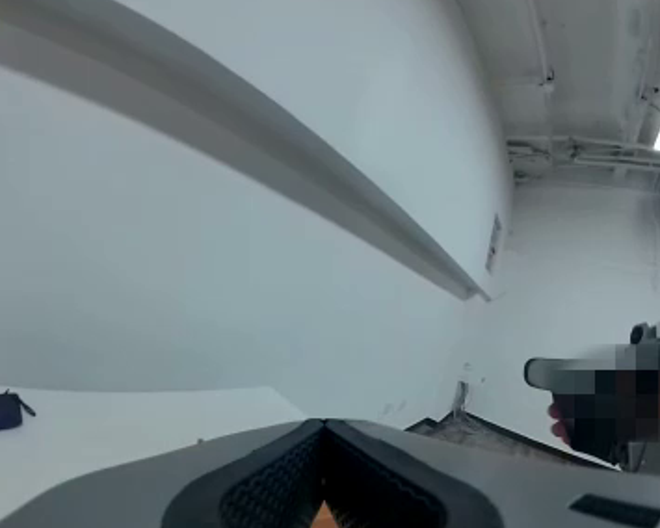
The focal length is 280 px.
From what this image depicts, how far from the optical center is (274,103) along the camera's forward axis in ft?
2.109

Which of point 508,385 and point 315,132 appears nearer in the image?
point 315,132

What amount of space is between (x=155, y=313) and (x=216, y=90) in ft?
1.945

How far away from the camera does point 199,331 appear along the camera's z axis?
0.742m

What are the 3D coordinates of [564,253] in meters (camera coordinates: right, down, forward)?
(2.590, -0.150, 2.619)

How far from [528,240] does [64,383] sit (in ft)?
12.567

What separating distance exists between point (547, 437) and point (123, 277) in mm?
3656

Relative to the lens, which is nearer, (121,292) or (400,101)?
(121,292)

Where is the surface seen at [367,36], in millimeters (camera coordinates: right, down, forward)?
(135, -804, 846)

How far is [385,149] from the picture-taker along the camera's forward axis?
1.008 meters

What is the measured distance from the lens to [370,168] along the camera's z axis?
3.135 feet

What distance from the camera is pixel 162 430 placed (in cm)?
39.3

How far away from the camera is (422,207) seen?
1.285 meters

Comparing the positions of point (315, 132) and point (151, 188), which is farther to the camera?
point (315, 132)

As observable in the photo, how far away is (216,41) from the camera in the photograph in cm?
50.0

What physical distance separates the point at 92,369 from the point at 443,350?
2.498 m

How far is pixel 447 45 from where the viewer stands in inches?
52.08

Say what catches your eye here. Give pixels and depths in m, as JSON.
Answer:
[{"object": "box", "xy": [324, 523], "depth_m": 0.237}]
